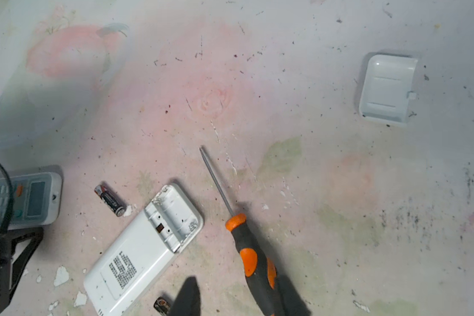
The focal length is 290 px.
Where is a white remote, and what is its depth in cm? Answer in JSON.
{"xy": [142, 253], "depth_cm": 26.6}
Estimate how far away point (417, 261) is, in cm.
21.3
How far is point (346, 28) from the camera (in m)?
0.28
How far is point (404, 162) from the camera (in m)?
0.23
